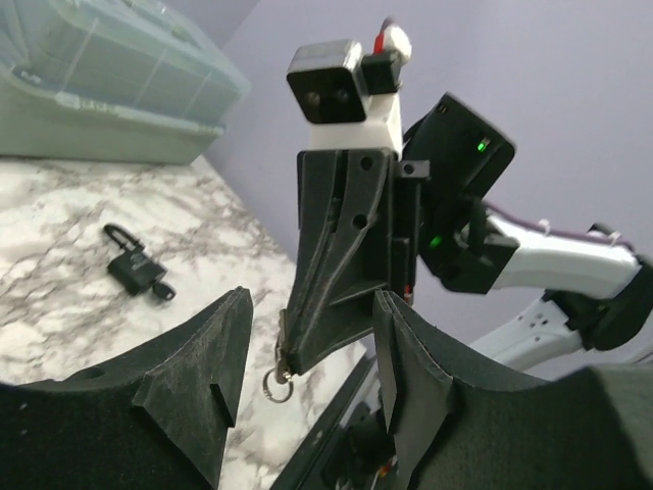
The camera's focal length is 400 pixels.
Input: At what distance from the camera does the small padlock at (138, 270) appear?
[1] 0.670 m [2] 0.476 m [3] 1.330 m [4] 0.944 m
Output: 2
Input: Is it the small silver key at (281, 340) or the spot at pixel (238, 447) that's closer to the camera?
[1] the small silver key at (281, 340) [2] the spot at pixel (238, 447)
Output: 1
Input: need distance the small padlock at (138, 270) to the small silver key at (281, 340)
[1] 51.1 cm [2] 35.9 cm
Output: 2
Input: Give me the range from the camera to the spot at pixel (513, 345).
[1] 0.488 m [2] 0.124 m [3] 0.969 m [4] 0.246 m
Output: 1
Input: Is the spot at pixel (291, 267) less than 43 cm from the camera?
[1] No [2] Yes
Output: 1
